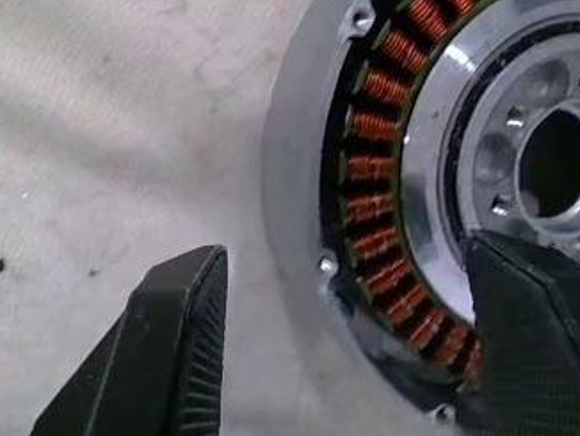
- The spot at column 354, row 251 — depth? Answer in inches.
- 4.4in
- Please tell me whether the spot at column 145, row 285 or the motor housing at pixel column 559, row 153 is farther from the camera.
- the motor housing at pixel column 559, row 153
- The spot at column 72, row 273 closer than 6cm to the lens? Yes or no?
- no
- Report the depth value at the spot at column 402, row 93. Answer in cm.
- 10.8cm
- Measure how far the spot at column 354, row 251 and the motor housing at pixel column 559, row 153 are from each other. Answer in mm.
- 46mm
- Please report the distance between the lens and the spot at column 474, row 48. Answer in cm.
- 11.1cm
